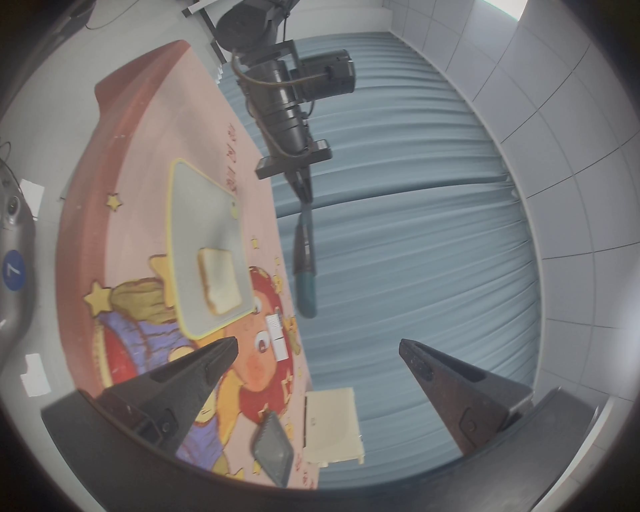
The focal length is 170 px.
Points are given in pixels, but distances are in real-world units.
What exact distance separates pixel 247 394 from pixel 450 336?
54.33 inches

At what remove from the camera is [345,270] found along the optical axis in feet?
3.72

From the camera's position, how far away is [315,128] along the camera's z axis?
125.3 centimetres

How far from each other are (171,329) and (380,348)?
1.21 m

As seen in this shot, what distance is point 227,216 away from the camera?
0.32 metres

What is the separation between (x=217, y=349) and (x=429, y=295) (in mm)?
1306

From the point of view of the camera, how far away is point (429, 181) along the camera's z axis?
112.1 cm

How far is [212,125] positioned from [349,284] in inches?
41.55

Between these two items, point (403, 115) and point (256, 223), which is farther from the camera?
point (403, 115)

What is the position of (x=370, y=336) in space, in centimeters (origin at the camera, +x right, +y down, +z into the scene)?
(33.8, 54.0, 107.2)

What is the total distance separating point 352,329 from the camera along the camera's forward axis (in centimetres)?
108.6

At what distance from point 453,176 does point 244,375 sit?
5.630 ft

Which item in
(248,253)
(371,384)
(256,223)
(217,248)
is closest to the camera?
(217,248)

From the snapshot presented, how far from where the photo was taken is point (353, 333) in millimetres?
1084

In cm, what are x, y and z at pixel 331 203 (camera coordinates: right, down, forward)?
(8.3, -36.5, 116.1)

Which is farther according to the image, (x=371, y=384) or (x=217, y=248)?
(x=371, y=384)

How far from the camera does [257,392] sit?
0.26m

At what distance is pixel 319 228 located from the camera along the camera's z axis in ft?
3.85

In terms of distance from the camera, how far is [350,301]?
1108 millimetres

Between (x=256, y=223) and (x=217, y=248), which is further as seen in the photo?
(x=256, y=223)

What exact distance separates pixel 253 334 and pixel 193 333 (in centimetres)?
16.0

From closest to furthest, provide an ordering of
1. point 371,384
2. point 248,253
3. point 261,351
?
point 261,351, point 248,253, point 371,384

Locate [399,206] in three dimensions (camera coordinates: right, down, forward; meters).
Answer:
(0.569, -0.355, 1.139)
